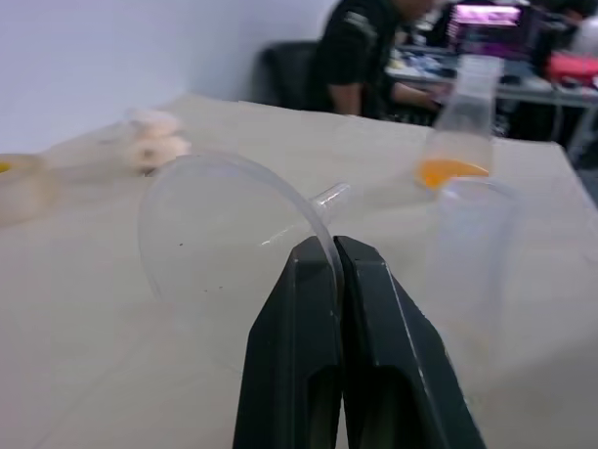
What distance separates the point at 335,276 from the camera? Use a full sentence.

The estimated depth of the point at 335,276 from the camera is 7.6 cm.

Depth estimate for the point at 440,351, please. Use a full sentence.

The depth of the point at 440,351 is 6.3 cm.

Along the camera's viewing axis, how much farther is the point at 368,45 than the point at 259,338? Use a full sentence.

With the point at 259,338 set to zero depth, the point at 368,45 sits at 92.8 cm.

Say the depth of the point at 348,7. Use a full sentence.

By my estimate, the point at 348,7 is 97.6 cm from the camera.

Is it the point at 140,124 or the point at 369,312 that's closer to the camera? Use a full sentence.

Looking at the point at 140,124 and the point at 369,312, the camera sits closer to the point at 369,312.

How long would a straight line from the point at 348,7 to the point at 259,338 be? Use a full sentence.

The point at 348,7 and the point at 259,338 are 108.4 cm apart.

